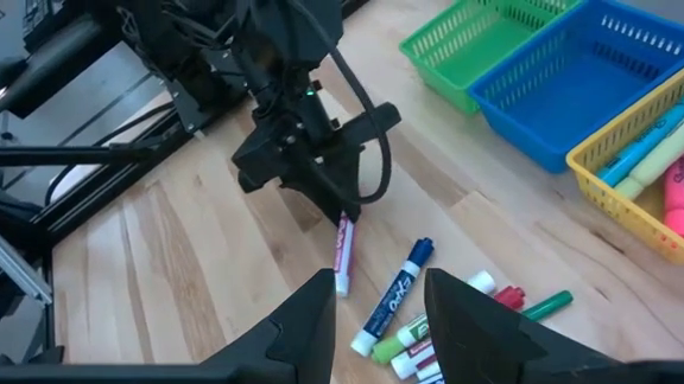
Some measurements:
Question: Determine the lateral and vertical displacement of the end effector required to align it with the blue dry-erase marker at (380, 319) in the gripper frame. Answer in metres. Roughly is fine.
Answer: Right by 0.02 m, down by 0.15 m.

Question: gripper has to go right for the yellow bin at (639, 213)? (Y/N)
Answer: Y.

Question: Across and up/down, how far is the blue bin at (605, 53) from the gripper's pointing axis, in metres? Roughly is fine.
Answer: Right by 0.25 m, up by 0.07 m.

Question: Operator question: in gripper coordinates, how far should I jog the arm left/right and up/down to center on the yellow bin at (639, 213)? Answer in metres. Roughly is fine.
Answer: Right by 0.19 m, down by 0.04 m.

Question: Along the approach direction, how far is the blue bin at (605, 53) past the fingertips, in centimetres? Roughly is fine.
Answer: 32 cm.

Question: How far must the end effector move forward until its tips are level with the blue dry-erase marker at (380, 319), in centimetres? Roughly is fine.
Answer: 19 cm.

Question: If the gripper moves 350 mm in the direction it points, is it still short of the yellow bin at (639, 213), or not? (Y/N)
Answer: N.

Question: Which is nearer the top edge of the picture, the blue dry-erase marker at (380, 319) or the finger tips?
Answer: The finger tips.

